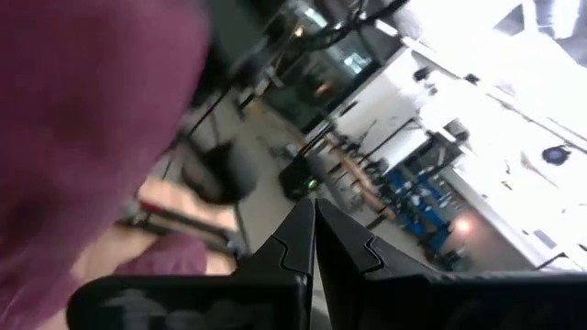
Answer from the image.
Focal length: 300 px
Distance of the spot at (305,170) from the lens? It's roughly 371.1 centimetres from the lens.
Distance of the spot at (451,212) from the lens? It's roughly 466.6 centimetres from the lens.
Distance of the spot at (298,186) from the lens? It's roughly 366.2 centimetres from the lens.
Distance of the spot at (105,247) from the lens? It's roughly 52.9 centimetres from the lens.
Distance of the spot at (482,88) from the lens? It's roughly 284.5 centimetres from the lens.
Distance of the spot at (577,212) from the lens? It's roughly 405.3 centimetres from the lens.
